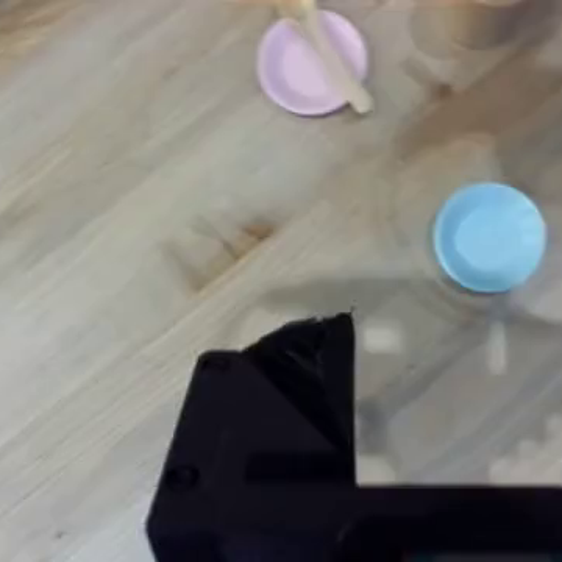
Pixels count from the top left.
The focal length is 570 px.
How far apart are the light-blue plate located at [490, 231] and the pink plate located at [295, 86] in real space, point to point?

roughly 7.1 inches

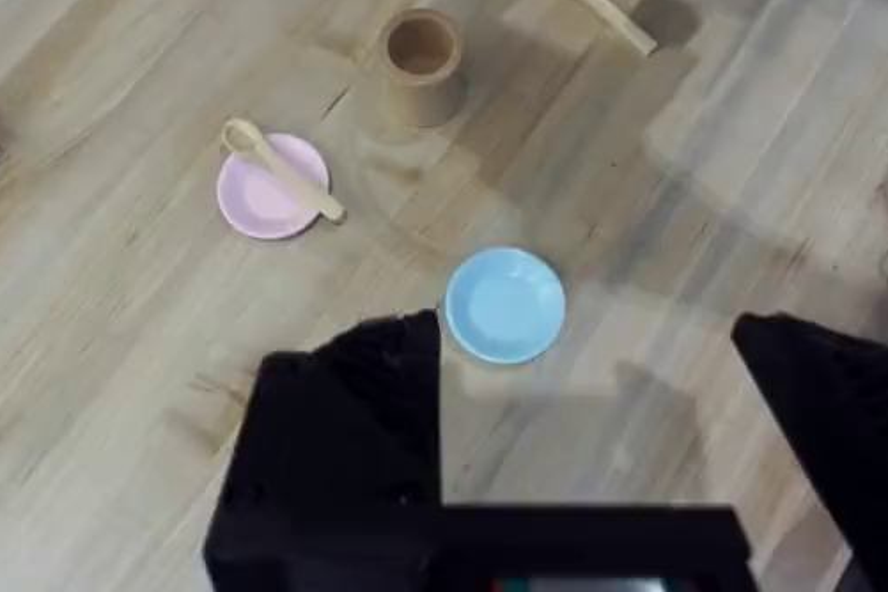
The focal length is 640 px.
How far apart are the utensil located at [243, 139] and the blue plate located at [504, 302] in real space, point to point?

roughly 8.6 inches

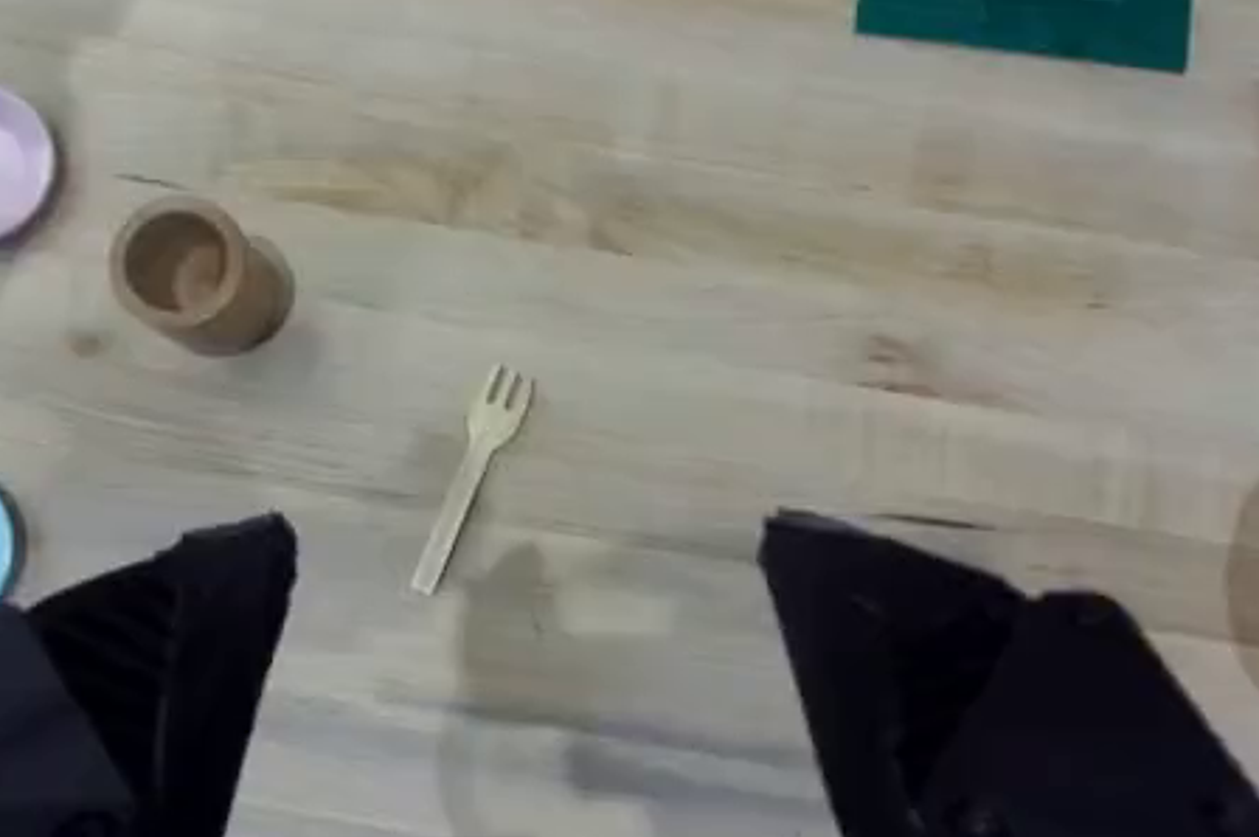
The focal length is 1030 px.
How far apart are the tan container located at [200, 276] and the fork located at [498, 408] in real space, point to point?

roughly 5.9 inches

